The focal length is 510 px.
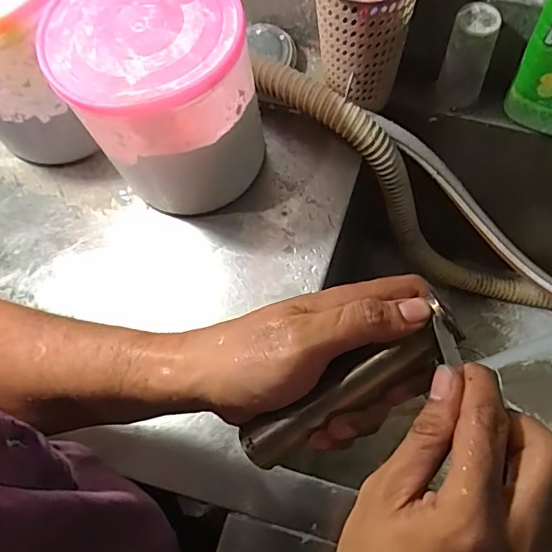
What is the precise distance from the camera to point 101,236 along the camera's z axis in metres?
0.55

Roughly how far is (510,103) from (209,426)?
1.445ft

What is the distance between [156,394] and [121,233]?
32.1 centimetres

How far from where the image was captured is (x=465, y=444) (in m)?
0.20

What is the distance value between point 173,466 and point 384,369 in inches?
9.93

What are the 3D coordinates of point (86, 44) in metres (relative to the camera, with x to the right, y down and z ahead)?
(-0.144, -0.176, 0.429)

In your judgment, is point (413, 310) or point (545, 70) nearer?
point (413, 310)

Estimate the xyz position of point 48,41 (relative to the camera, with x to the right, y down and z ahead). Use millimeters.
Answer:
(-174, -178, 433)

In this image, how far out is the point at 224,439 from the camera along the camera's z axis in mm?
439

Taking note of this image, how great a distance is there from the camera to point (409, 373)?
9.94 inches

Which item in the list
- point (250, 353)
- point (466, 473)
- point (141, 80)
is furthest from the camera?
point (141, 80)

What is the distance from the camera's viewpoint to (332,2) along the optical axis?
0.46m

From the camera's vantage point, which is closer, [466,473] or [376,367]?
[466,473]

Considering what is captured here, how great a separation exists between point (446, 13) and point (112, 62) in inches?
12.62

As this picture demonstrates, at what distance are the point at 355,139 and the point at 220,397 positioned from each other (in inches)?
14.28

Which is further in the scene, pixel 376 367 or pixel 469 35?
pixel 469 35

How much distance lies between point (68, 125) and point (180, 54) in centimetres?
18.6

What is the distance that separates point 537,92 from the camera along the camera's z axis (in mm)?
499

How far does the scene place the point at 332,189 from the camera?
53.1 centimetres

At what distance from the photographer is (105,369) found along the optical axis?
0.28m

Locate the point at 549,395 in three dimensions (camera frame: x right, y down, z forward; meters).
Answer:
(0.409, 0.179, 0.722)

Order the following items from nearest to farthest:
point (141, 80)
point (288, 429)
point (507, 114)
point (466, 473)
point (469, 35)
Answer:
point (466, 473) → point (288, 429) → point (141, 80) → point (469, 35) → point (507, 114)

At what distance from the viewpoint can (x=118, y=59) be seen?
0.42m
